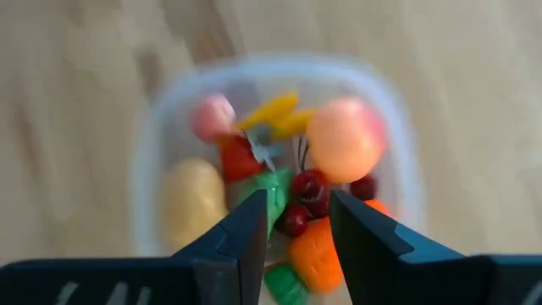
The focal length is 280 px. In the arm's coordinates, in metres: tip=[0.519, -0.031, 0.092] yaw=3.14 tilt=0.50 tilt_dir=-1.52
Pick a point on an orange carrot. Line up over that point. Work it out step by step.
Orange carrot: at (313, 257)
Where the gripper would land: (292, 197)
Error right in the image ≈ 0.012 m
Error up in the image ≈ -0.035 m
Image right, in the arm's axes = (cos(yaw), sin(yaw)) = (cos(3.14), sin(3.14)) = (-1.000, 0.002)
Image up, in the arm's axes = (-sin(yaw), cos(yaw)) = (-0.002, -1.000)
Move = error right * image right + error up * image up = 0.012 * (-1.000, 0.002) + (-0.035) * (-0.002, -1.000) = (-0.012, 0.035) m
Goal = tip + move = (0.519, -0.031) + (-0.012, 0.035) = (0.507, 0.004) m
Length of the move = sqrt((-0.012)^2 + 0.035^2) = 0.037 m
Lined up before the move (within 0.02 m)? 0.037 >= 0.02, so no
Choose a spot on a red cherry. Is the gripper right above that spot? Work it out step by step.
Red cherry: at (290, 224)
Where the gripper would land: (292, 197)
Error right in the image ≈ -0.001 m
Error up in the image ≈ -0.017 m
Image right, in the arm's axes = (cos(yaw), sin(yaw)) = (cos(3.14), sin(3.14)) = (-1.000, 0.002)
Image up, in the arm's axes = (-sin(yaw), cos(yaw)) = (-0.002, -1.000)
Move = error right * image right + error up * image up = -0.001 * (-1.000, 0.002) + (-0.017) * (-0.002, -1.000) = (0.001, 0.017) m
Goal = tip + move = (0.519, -0.031) + (0.001, 0.017) = (0.520, -0.014) m
Length of the move = sqrt(0.001^2 + 0.017^2) = 0.017 m
Lined up (within 0.02 m)? 0.017 < 0.02, so yes
